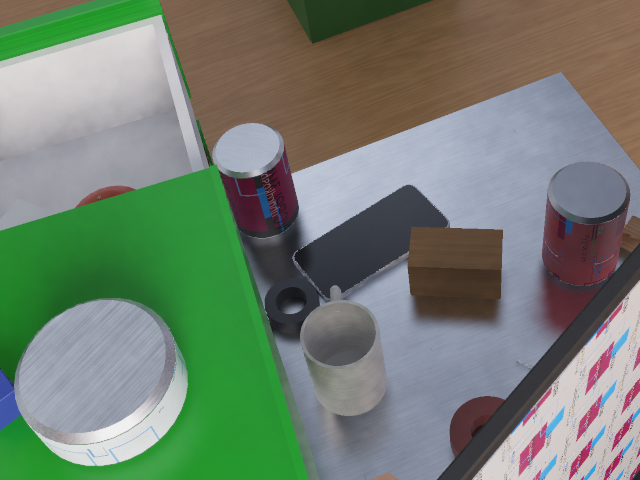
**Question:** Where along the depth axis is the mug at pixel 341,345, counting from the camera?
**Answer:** 94 cm

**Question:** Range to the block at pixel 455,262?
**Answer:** 93 cm

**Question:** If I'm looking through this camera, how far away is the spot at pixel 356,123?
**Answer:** 204 cm

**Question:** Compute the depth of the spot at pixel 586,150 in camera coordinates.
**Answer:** 106 cm

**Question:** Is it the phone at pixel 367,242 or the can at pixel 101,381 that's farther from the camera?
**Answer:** The phone

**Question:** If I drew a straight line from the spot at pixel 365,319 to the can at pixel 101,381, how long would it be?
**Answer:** 42 cm

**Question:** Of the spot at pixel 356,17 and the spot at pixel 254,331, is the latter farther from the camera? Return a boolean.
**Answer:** False

